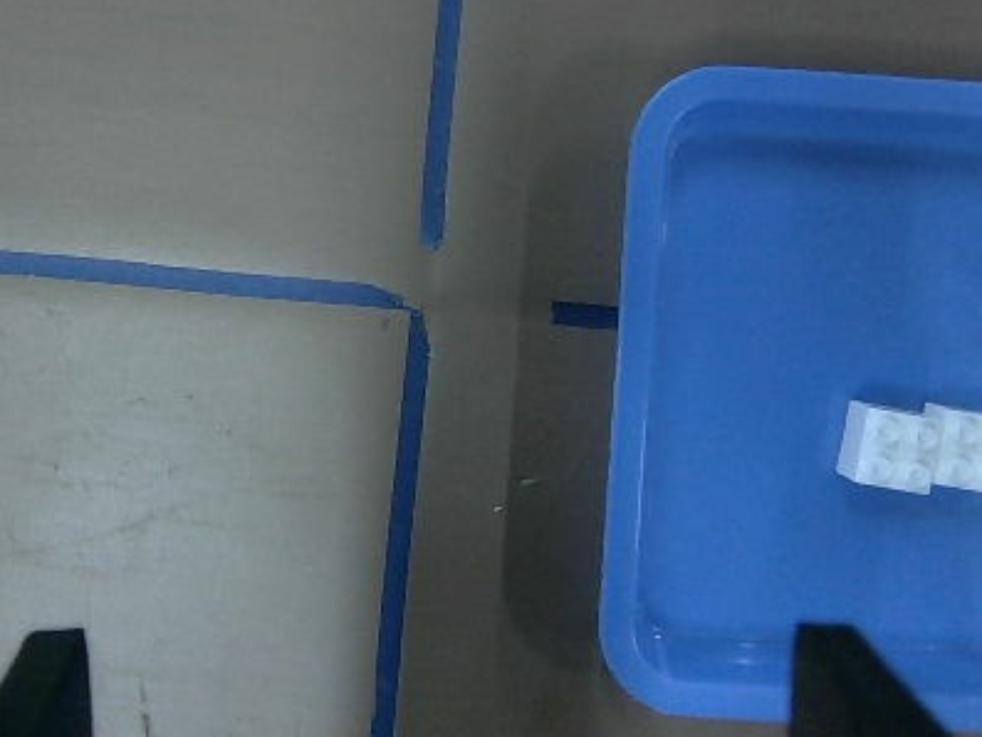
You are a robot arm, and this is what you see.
Right now, the small white studded plastic brick at column 886, row 443 is 38.2 centimetres from the gripper tips.
The side-to-side move that centers the gripper on the shallow blue plastic tray at column 849, row 236 is 19.8 centimetres right.
